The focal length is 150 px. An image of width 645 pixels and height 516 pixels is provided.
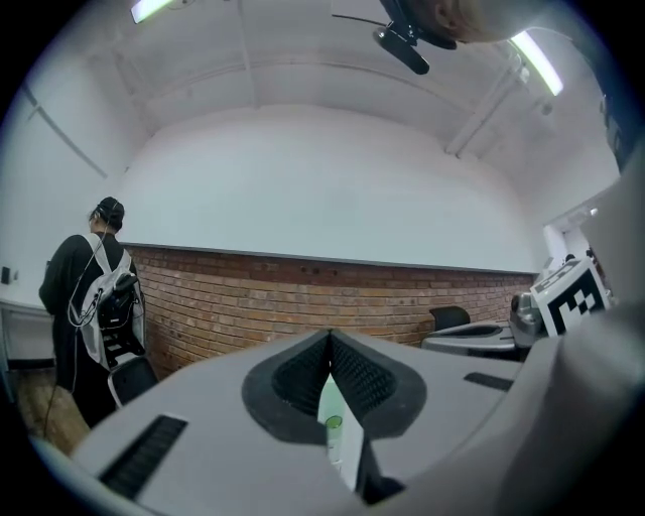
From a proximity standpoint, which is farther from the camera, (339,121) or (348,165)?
(339,121)

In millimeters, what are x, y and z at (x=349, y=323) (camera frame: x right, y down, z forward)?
(140, 390, 844)

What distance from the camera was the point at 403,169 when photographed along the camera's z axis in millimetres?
1043

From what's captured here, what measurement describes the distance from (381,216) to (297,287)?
67.5 centimetres

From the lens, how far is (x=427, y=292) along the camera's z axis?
0.935 meters

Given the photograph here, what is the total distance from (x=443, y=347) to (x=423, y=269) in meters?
1.036

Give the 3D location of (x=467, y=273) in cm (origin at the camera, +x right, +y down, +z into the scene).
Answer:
(120.1, 14.4, 100.9)

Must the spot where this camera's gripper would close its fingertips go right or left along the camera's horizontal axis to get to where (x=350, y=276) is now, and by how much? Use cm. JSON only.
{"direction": "right", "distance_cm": 14.5}

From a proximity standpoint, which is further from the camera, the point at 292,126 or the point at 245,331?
the point at 292,126

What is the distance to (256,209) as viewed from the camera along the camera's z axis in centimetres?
84.3

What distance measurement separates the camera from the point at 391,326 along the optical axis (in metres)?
0.856

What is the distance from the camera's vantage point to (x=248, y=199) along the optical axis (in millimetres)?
858

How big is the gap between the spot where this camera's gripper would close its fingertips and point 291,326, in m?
0.807

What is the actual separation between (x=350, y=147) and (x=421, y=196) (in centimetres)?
67.4

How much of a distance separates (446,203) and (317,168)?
1.053 metres

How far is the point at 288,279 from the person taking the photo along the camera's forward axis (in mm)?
885

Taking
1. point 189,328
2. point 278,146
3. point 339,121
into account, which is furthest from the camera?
point 339,121

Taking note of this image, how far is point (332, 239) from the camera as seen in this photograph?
0.832 meters

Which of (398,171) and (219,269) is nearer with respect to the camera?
(219,269)

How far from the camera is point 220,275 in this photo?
0.849m

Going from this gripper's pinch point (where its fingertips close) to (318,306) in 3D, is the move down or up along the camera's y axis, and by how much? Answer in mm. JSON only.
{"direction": "down", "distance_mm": 239}

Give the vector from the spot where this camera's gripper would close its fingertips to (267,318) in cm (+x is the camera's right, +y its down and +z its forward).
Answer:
(-34.2, 30.7, 70.1)

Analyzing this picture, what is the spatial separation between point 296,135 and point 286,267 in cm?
108.2

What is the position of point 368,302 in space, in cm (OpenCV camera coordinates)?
(26.2, 28.2, 88.7)

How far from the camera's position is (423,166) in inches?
42.73

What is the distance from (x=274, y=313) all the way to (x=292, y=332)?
0.483ft

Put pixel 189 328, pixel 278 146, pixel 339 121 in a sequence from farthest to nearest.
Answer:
1. pixel 339 121
2. pixel 278 146
3. pixel 189 328
